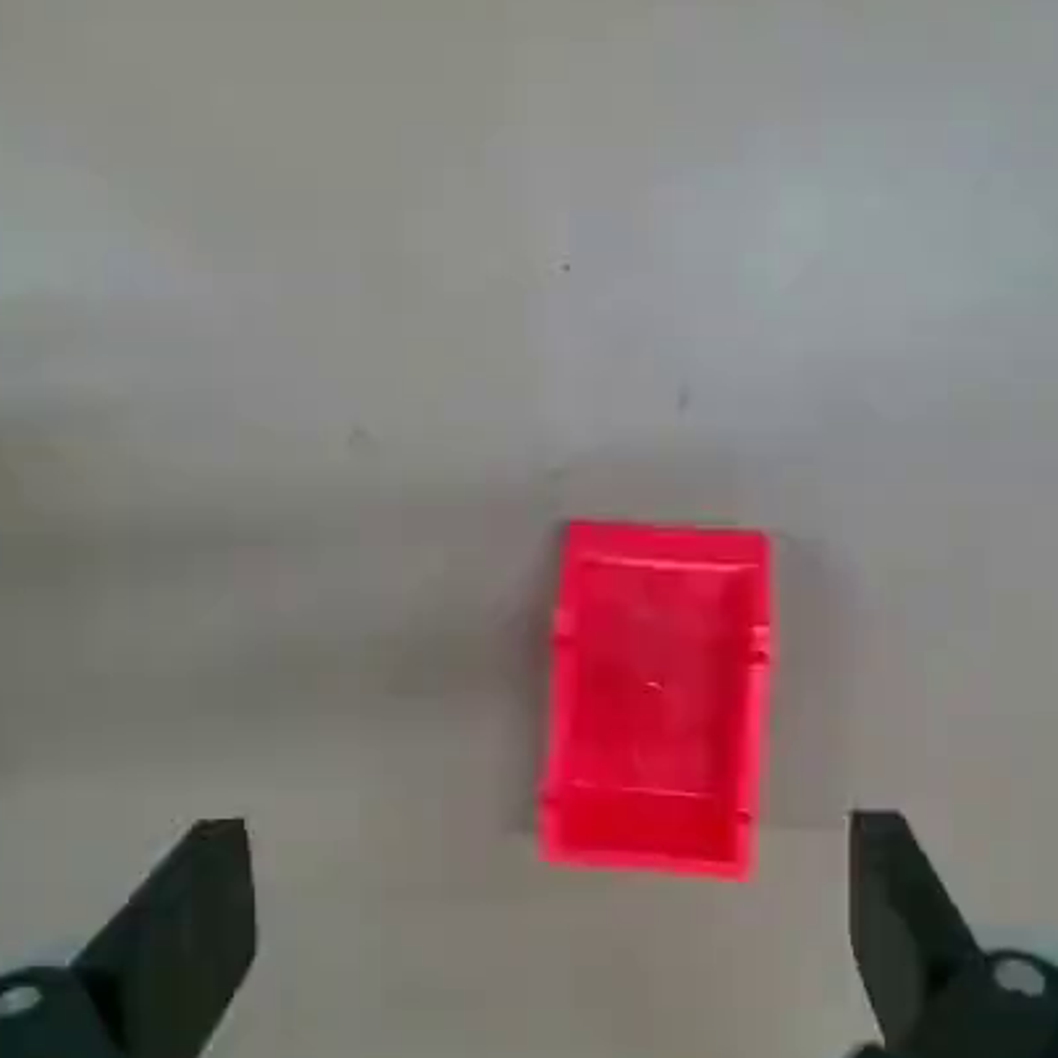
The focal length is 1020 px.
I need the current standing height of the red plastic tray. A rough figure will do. about 8 cm
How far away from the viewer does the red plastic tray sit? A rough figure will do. about 59 cm
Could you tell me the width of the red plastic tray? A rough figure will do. about 11 cm
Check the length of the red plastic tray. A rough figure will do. about 18 cm
